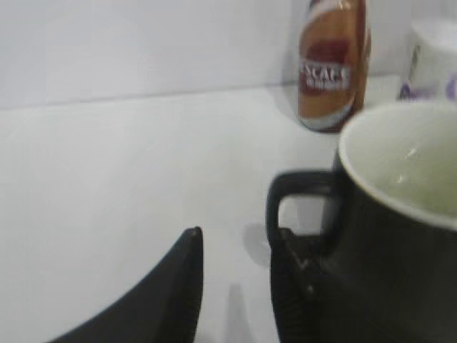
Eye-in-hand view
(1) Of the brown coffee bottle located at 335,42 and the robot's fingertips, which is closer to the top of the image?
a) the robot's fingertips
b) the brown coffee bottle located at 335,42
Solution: b)
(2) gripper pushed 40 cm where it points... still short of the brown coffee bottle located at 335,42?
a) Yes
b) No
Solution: b)
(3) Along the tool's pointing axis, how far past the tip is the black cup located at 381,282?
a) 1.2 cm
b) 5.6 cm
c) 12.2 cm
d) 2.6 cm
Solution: d)
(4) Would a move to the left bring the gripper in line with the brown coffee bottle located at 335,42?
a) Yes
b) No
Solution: b)
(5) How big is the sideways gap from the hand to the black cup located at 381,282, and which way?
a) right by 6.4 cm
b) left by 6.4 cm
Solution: a)
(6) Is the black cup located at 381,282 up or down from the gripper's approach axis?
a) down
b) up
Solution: a)
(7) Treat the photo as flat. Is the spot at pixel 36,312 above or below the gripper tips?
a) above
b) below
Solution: b)
